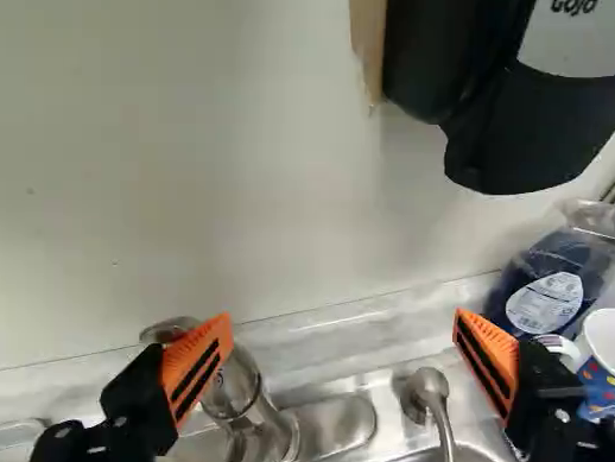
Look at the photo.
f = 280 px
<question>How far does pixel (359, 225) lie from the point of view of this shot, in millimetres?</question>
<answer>275</answer>
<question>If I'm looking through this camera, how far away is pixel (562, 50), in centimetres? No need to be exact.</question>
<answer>10</answer>
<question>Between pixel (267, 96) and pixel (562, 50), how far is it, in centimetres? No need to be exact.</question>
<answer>15</answer>
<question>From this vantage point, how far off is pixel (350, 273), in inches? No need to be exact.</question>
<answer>13</answer>
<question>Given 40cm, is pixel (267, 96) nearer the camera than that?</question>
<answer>Yes</answer>
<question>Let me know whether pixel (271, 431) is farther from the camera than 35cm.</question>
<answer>No</answer>
